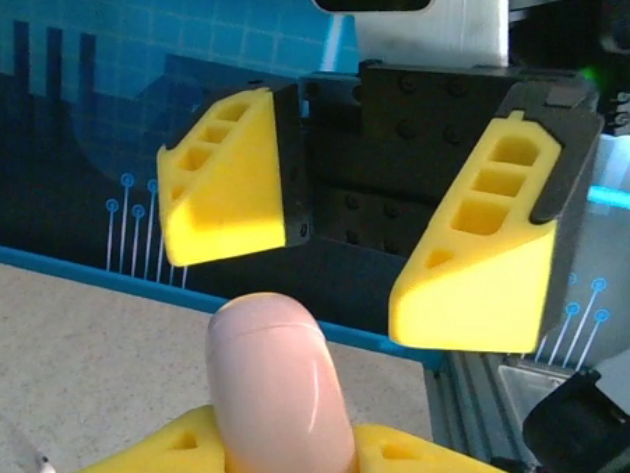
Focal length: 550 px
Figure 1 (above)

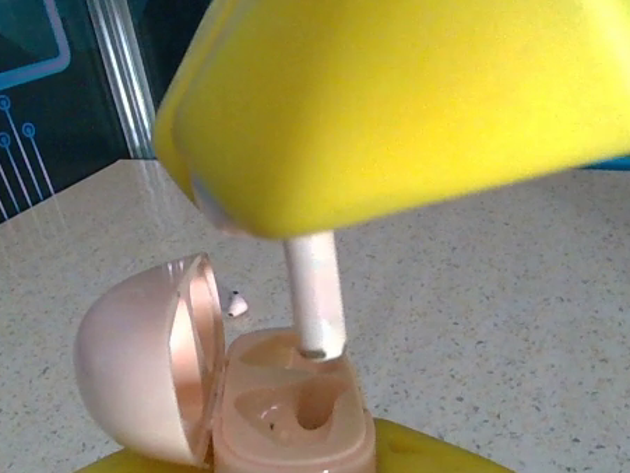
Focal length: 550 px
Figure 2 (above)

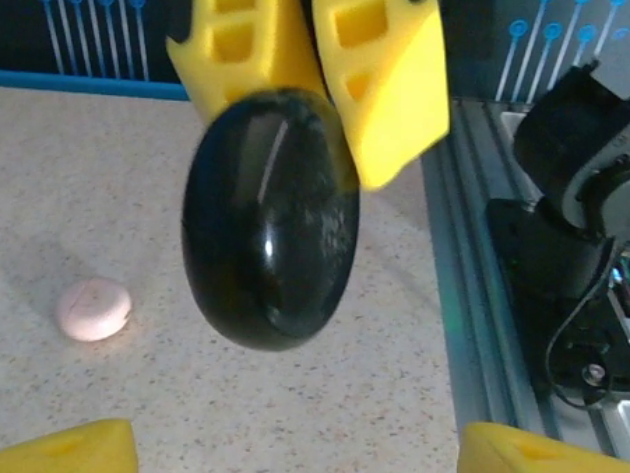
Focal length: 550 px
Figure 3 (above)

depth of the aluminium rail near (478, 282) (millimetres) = 420
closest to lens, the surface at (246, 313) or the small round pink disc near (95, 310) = surface at (246, 313)
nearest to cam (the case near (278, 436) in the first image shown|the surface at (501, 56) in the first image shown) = case near (278, 436) in the first image shown
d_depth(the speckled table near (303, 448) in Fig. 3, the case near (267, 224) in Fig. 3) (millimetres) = 215
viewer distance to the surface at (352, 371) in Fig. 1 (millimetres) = 623
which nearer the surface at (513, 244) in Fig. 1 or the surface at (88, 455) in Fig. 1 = surface at (513, 244) in Fig. 1
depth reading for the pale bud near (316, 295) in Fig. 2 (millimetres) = 62
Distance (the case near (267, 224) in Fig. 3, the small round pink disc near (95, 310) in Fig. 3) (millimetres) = 294
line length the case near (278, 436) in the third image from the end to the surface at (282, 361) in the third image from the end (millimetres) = 10
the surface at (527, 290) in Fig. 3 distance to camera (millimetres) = 396
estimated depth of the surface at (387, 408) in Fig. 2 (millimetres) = 293
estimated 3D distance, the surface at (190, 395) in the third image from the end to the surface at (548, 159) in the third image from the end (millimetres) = 470
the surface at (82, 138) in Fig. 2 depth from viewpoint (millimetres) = 727
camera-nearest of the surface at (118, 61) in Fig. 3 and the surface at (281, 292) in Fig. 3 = surface at (281, 292) in Fig. 3
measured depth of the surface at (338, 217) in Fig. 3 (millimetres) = 100
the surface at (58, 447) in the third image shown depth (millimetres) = 76
